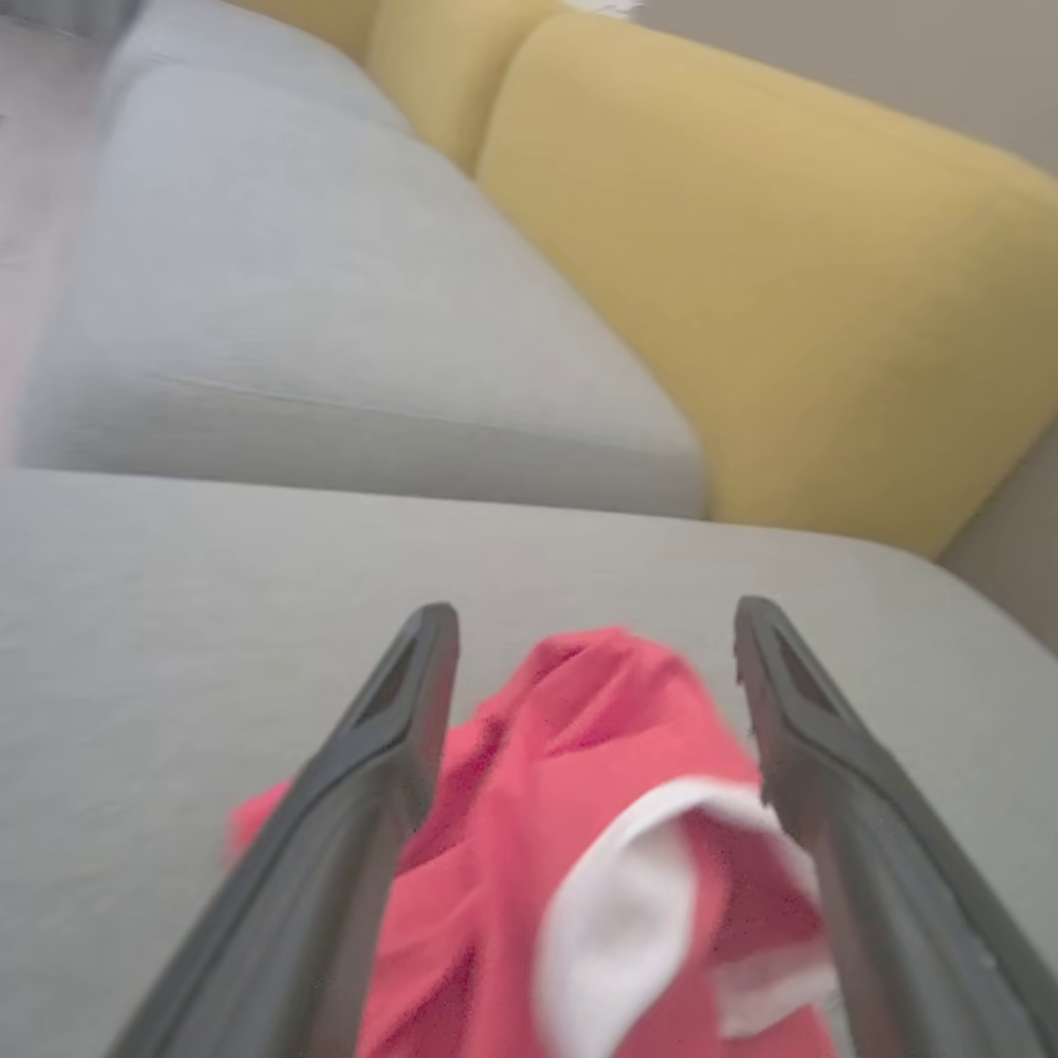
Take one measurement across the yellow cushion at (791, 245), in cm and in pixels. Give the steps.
Real span ~ 44.0 cm
Endpoints: (708, 485), (844, 95)
Span in pixels = sqrt((844 - 708)**2 + (485 - 95)**2) = 413 px
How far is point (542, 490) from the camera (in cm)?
63.1
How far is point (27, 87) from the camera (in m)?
1.915
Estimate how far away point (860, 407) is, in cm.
67.5
